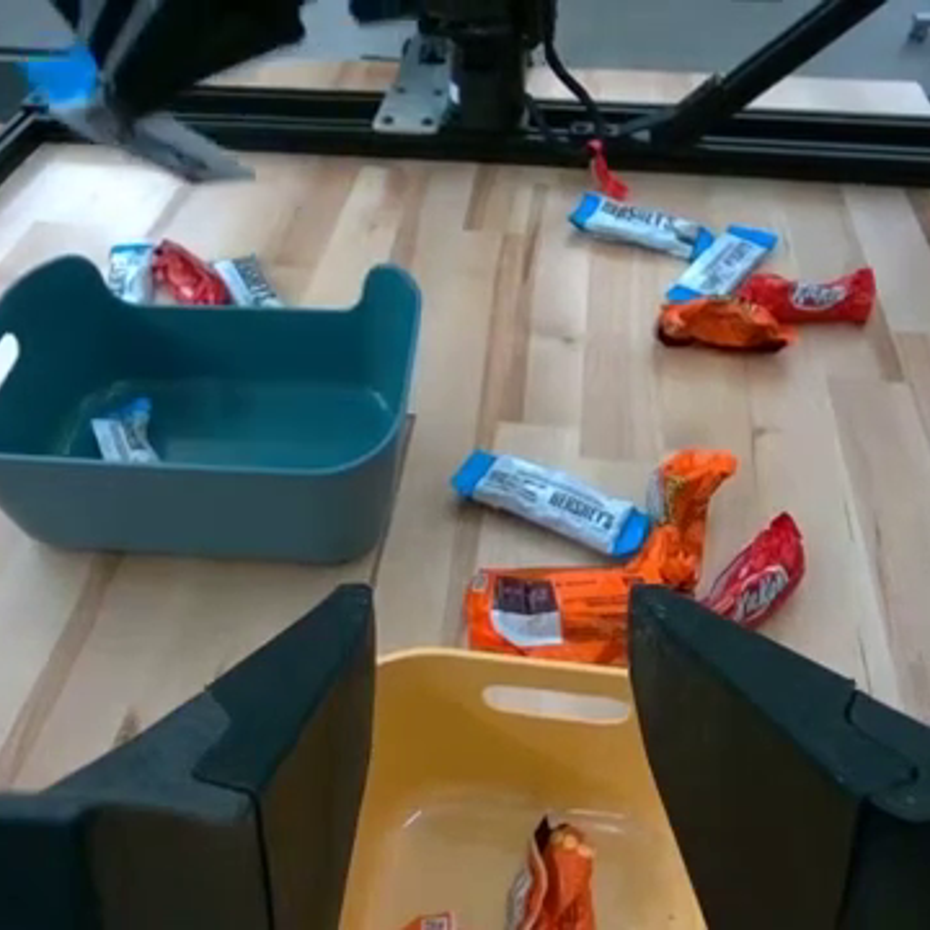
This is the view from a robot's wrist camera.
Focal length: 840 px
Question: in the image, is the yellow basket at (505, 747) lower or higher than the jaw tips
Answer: Lower.

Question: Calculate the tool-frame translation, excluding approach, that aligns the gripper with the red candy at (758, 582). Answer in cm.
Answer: right 12.6, down 10.6

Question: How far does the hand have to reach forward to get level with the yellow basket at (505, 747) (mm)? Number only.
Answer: 142

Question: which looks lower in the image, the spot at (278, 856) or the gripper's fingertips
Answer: The spot at (278, 856).

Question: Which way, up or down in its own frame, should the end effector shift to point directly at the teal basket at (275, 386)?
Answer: down

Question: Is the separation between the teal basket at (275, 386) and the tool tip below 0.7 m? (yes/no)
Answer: Yes.

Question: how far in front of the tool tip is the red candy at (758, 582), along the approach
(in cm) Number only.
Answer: 21.5

